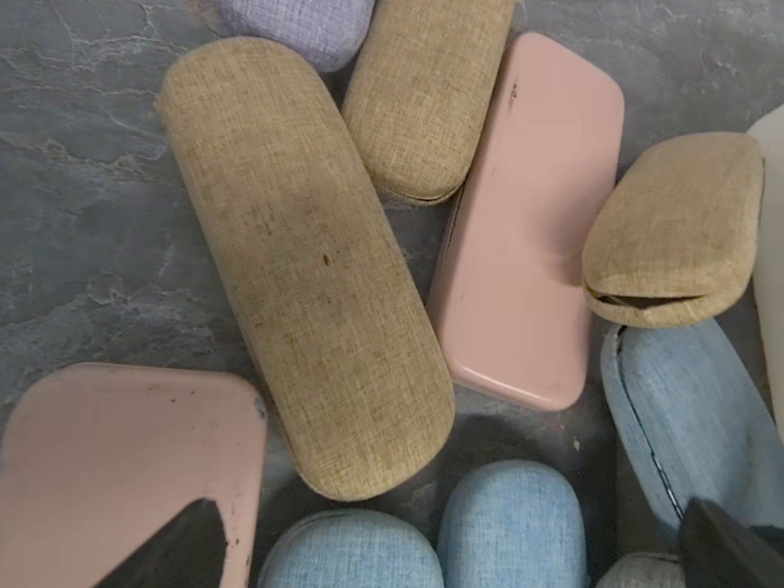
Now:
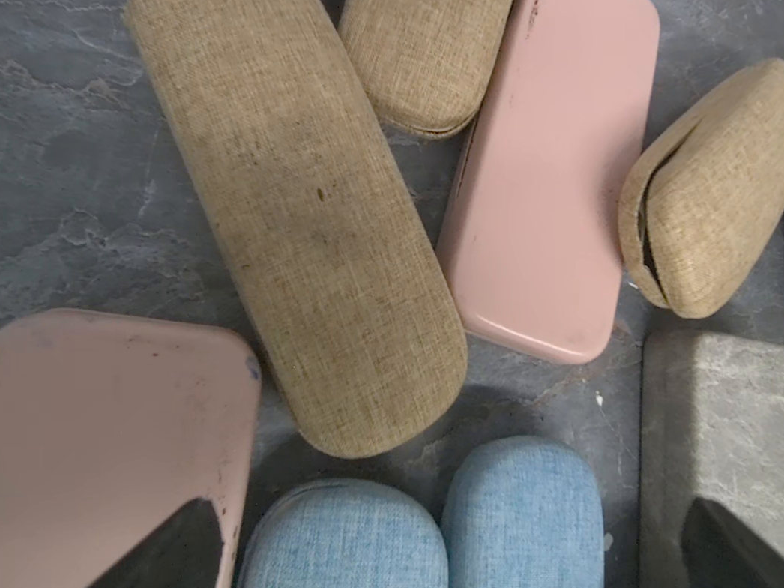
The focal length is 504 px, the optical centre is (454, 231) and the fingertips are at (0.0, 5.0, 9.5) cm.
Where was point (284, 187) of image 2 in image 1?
[295, 254]
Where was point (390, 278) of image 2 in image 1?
[386, 334]
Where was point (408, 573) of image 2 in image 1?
out of view
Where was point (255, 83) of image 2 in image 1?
[271, 163]
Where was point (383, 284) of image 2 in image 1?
[380, 340]
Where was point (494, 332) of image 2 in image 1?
[479, 382]
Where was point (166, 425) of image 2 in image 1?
[185, 465]
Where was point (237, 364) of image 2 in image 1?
[247, 404]
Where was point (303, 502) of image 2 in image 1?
[310, 530]
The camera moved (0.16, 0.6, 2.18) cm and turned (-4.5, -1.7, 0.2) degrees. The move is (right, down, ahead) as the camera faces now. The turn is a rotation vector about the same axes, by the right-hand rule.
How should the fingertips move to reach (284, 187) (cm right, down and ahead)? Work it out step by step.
In image 1: (295, 254)
Lens distortion: small, but non-square pixels can throw off triangulation
Depth ≈ 14.7 cm
Right of the camera = (x - centre x) × depth / focal length = (284 - 454) × 14.7 / 504 = -5.0 cm
Down from the camera = (y - centre y) × depth / focal length = (187 - 231) × 14.7 / 504 = -1.3 cm
From the fingertips = (right, down, depth) - fingertips = (-5.0, -1.3, 14.7) - (0.0, 5.0, 9.5) = (-5.0, -6.3, 5.2) cm
Would closing now pinch that exact spot? no
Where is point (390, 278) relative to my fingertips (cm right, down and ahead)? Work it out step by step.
In image 1: (386, 334)
Lens distortion: small, but non-square pixels can throw off triangulation
Depth ≈ 15.6 cm
Right of the camera = (x - centre x) × depth / focal length = (390 - 454) × 15.6 / 504 = -2.0 cm
Down from the camera = (y - centre y) × depth / focal length = (278 - 231) × 15.6 / 504 = 1.5 cm
From the fingertips = (right, down, depth) - fingertips = (-2.0, 1.5, 15.6) - (0.0, 5.0, 9.5) = (-2.0, -3.5, 6.1) cm
Would closing now pinch that exact spot? no
